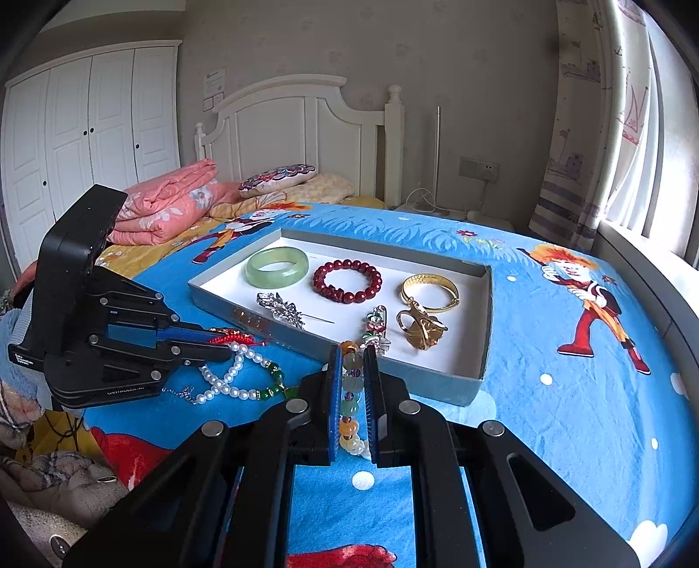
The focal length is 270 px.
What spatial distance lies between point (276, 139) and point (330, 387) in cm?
156.1

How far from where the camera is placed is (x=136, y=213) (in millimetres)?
853

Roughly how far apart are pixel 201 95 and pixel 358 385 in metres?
2.30

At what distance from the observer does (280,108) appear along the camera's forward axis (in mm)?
1200

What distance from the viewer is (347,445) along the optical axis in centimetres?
12.4

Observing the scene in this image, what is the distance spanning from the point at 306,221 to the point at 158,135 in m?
2.16

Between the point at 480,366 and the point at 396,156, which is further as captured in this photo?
the point at 396,156

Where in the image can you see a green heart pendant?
[291, 393]

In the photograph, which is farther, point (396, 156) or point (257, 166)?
point (257, 166)

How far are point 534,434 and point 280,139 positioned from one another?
158.0 centimetres

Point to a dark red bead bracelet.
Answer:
[347,281]

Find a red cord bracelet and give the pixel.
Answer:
(233, 338)

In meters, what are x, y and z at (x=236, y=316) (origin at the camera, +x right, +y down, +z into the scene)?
(-0.105, 0.025, 0.230)

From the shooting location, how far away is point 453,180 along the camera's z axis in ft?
3.48

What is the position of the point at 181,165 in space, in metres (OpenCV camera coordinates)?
(-1.502, -1.091, 1.845)

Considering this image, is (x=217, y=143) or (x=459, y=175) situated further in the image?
(x=217, y=143)

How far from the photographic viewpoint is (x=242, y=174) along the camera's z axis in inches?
60.59

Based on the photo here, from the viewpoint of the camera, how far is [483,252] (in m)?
0.38

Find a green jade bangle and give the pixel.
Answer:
[277, 268]

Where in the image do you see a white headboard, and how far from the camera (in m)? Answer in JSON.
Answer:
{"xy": [305, 130], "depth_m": 1.216}

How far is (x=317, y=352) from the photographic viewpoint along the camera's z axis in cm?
19.8

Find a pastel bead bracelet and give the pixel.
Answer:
(351, 385)

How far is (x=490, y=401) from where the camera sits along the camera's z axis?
0.544 feet
